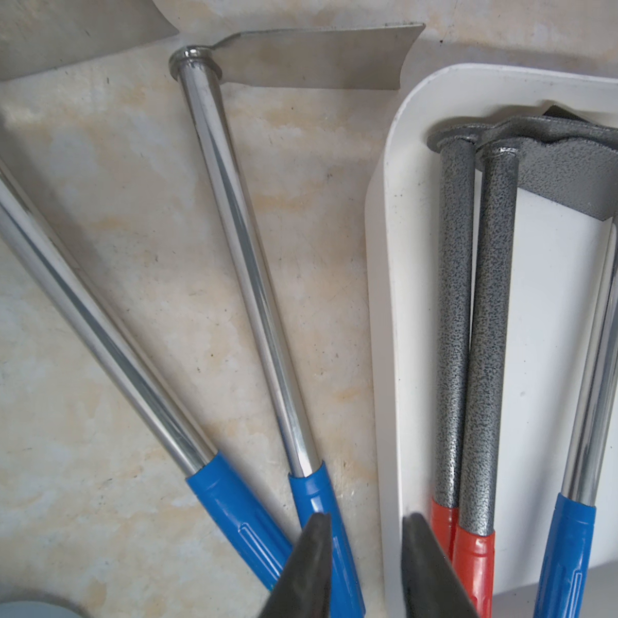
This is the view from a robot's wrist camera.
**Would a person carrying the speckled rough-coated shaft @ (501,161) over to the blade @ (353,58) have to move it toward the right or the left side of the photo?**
Left

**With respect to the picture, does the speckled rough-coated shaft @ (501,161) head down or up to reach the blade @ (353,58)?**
Up

